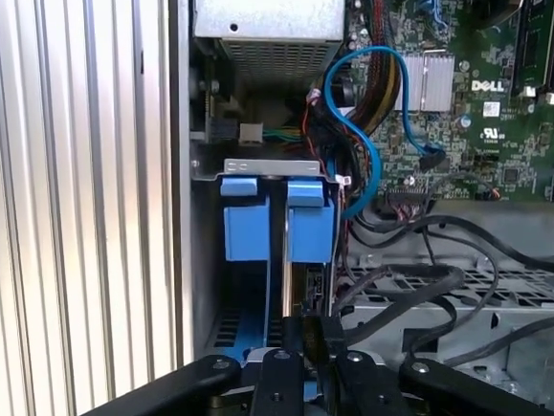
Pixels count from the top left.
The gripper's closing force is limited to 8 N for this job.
Say the depth of the point at (149, 315).
It's about 354 millimeters away.
Give me the direct distance from the green motherboard at (508, 95) to the perforated grey cage at (469, 300).
Somewhere around 169 millimeters.
Could you work out the distance between the point at (39, 183) and the point at (497, 243)?
Estimated: 399 millimeters.
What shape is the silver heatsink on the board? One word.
Rectangular
How far does the camera sit from the point at (235, 52)?
177 millimeters.
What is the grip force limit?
The grip force limit is 8 N.
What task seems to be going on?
A gripper seems to be working on the drive bays inside an open desktop computer.
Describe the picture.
A black gripper reaches into an open computer case with blue plastic drive caddies, cables and a green Dell circuit board, beside a ridged metallic surface.
